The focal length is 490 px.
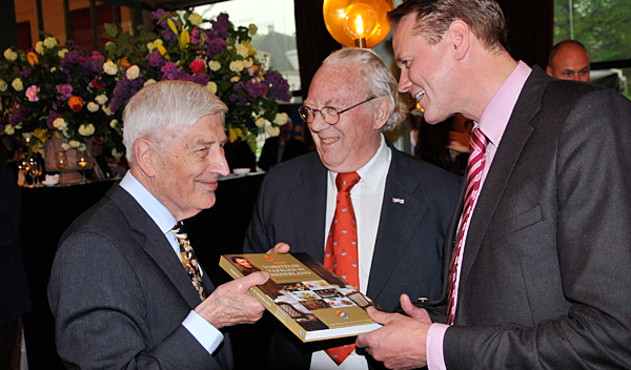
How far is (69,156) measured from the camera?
11.9 ft

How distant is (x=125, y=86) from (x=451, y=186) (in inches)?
89.9

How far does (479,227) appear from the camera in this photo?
130cm

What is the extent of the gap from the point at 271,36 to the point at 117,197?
872 cm

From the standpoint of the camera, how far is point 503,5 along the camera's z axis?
6.79 m

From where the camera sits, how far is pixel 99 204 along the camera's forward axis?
1.59m

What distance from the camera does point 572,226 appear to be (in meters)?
1.10

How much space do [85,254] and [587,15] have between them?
7.79 m

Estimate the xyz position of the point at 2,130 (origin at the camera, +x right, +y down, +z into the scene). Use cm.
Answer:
(-247, -43, 387)

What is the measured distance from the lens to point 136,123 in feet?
5.23

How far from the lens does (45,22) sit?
9047 millimetres

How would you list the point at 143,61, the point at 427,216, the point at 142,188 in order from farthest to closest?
the point at 143,61
the point at 427,216
the point at 142,188

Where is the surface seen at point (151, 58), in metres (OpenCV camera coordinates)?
(-1.09, -0.84, 3.26)

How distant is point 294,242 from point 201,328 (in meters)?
0.70

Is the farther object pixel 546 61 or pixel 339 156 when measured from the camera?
pixel 546 61

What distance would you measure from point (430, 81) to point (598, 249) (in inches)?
26.9

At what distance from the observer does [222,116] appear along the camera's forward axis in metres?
1.79

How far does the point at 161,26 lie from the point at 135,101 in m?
2.17

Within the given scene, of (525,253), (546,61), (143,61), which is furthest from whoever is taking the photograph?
(546,61)

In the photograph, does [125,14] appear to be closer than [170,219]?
No

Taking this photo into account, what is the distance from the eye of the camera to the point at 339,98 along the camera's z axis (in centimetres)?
201

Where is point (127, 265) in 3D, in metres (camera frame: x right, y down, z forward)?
(-0.55, 0.23, 1.43)

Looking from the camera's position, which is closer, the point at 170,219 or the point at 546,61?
the point at 170,219
